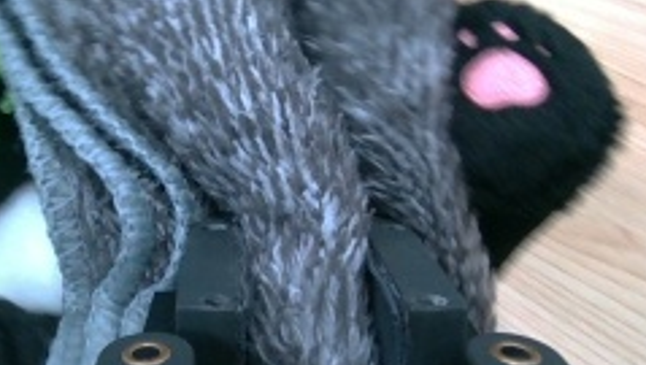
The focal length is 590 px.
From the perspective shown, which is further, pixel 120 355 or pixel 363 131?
pixel 363 131

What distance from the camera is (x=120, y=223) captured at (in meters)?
0.10

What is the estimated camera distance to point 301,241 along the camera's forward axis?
8.8 centimetres

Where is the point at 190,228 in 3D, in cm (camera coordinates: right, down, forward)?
(-2.1, 0.7, 9.2)

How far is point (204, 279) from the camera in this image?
7.8 centimetres

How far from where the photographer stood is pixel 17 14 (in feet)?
0.29

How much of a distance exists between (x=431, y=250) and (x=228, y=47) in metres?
0.05

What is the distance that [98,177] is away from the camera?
0.10 meters

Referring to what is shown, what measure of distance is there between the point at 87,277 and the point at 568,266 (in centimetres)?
16.4

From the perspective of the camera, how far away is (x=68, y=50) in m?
0.09

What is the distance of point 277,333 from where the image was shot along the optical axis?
3.22 inches

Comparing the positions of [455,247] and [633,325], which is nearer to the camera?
[455,247]

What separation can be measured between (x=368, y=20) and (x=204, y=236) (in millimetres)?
42

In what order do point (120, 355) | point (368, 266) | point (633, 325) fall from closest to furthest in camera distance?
point (120, 355)
point (368, 266)
point (633, 325)

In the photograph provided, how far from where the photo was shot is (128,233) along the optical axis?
0.310 ft

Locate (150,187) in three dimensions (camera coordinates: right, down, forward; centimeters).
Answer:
(-2.8, 0.1, 9.4)

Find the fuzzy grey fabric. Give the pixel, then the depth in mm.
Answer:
(271, 214), 90 mm
